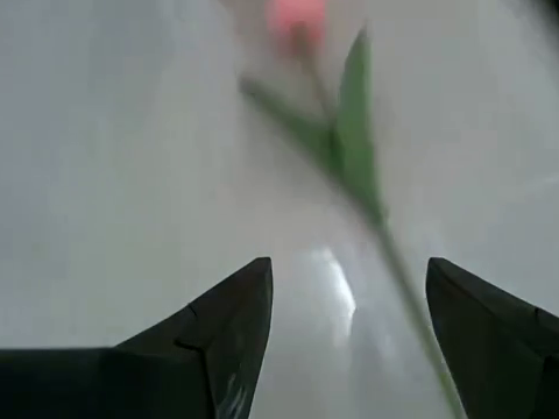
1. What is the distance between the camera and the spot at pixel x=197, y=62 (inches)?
roughly 8.8 inches
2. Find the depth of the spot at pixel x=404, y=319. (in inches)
roughly 6.8 inches
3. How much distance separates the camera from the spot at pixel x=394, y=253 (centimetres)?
roughly 18.3 centimetres
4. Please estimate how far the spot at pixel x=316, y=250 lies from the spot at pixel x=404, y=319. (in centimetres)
roughly 5.3 centimetres
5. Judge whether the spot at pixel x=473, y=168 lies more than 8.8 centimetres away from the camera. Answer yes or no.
yes
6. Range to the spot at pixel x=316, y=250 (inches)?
roughly 7.3 inches
